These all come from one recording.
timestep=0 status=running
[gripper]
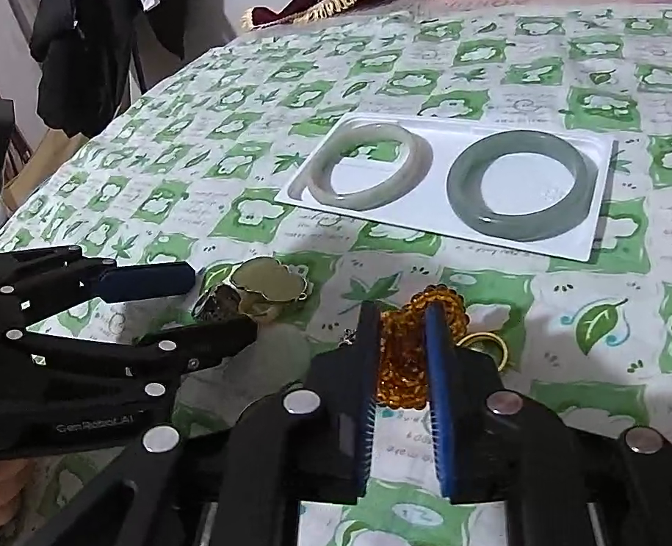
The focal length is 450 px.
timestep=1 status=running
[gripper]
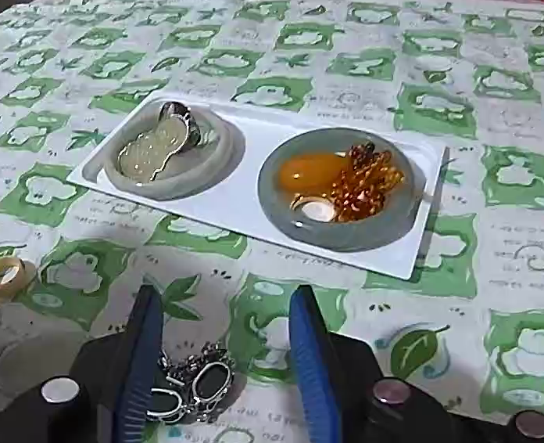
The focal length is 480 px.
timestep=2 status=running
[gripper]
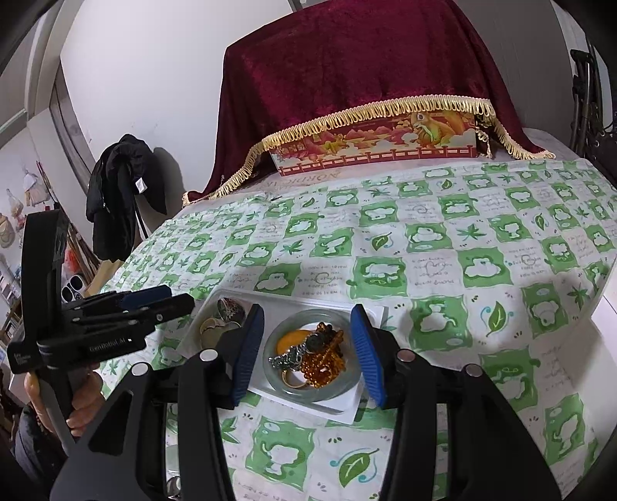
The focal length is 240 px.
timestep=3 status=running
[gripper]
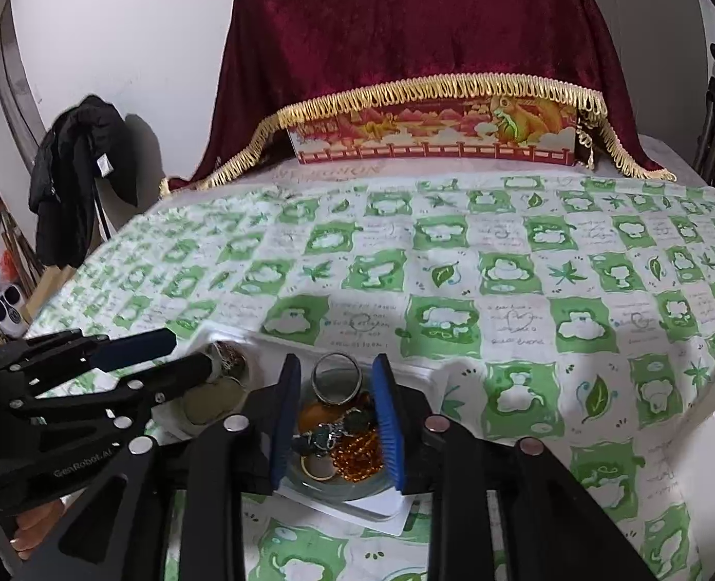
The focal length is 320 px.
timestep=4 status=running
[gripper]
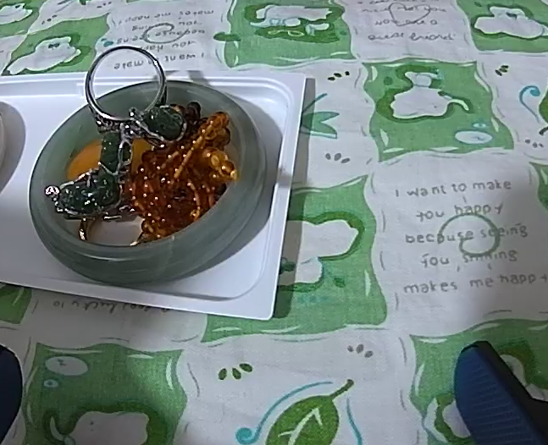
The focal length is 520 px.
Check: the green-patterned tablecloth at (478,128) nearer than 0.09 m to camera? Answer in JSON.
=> {"answer": false}
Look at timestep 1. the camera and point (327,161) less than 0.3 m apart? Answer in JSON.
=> {"answer": true}
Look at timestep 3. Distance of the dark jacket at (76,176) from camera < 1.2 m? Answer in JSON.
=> {"answer": true}
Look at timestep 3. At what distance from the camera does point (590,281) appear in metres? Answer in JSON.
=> {"answer_m": 0.178}
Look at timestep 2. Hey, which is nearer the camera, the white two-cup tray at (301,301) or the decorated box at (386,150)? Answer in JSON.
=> {"answer": "white two-cup tray"}
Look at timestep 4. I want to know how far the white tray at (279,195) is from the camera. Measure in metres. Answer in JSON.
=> {"answer_m": 0.142}
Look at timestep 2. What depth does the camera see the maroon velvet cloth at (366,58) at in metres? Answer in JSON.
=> {"answer_m": 0.266}
